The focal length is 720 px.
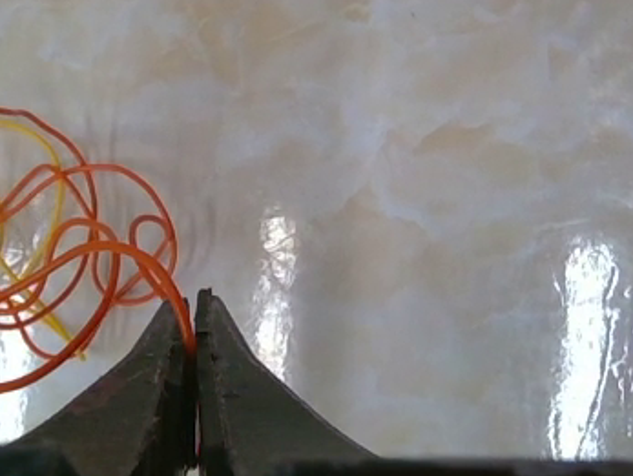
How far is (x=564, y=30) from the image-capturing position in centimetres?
21.5

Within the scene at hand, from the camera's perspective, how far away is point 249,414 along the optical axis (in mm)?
86

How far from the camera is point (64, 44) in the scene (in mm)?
234

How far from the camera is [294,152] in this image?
0.734 ft

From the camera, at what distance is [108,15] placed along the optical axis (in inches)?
9.13

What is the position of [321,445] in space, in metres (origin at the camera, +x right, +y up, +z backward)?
(0.000, -0.022, -0.077)

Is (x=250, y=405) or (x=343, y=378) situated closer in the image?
(x=250, y=405)

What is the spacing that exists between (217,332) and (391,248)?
0.364 ft

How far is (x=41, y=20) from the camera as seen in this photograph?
235mm

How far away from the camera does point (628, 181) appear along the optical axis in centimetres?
21.2

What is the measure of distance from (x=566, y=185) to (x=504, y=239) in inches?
0.90

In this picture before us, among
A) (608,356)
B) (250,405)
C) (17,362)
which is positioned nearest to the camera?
(250,405)

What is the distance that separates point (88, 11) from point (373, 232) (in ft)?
0.40

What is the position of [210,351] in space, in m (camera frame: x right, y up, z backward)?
(-0.016, -0.017, -0.109)

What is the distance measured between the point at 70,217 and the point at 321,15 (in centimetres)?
10.6

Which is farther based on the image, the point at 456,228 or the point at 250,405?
the point at 456,228

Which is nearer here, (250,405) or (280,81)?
(250,405)

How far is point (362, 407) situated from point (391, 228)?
0.178 feet

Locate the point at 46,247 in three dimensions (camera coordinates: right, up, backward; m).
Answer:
(-0.092, -0.003, -0.233)

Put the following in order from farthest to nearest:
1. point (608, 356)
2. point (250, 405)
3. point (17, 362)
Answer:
point (17, 362) > point (608, 356) > point (250, 405)

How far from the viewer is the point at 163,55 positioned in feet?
0.75

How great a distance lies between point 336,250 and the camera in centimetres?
22.2
